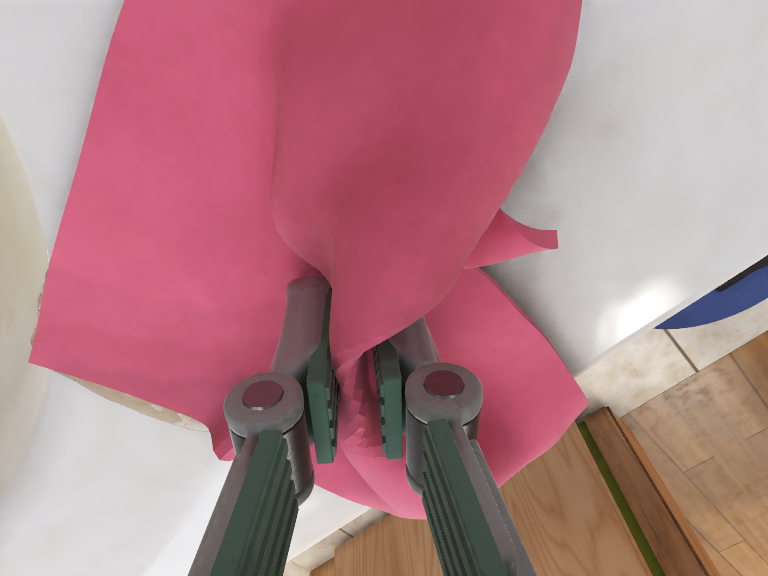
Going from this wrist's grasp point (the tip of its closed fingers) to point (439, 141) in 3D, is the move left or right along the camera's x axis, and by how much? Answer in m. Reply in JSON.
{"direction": "right", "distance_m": 0.017}

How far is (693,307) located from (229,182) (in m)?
0.91

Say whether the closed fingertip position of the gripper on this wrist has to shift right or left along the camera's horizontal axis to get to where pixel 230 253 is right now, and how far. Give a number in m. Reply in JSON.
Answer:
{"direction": "left", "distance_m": 0.032}

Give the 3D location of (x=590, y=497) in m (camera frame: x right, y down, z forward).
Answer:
(0.425, 0.431, 1.085)

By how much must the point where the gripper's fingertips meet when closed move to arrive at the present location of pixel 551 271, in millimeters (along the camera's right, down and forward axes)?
(55, -18, 15)

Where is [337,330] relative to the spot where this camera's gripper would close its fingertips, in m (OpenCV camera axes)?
(-0.002, -0.005, -0.028)

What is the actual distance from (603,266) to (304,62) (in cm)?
9.9

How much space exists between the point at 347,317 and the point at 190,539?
15.1 cm

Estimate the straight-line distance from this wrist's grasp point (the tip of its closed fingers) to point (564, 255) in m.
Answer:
0.06

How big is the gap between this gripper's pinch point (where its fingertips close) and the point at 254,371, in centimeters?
3.7

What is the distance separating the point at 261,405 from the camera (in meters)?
0.10

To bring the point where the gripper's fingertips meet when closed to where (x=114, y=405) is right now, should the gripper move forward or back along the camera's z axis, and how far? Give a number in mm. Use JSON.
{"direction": "forward", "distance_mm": 34}

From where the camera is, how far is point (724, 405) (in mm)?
1324

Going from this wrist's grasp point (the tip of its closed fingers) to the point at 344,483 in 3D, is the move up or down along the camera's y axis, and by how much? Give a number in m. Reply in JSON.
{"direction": "down", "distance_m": 0.054}

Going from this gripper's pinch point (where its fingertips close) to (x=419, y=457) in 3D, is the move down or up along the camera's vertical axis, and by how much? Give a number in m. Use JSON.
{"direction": "down", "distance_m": 0.020}

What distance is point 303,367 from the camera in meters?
0.11

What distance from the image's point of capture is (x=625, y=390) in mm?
1277

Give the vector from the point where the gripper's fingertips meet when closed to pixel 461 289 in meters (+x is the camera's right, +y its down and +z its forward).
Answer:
(0.028, -0.013, 0.009)

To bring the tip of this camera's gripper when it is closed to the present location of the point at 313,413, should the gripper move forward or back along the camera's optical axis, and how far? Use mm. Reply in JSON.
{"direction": "back", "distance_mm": 27}

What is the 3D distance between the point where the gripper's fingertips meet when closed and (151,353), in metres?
0.06
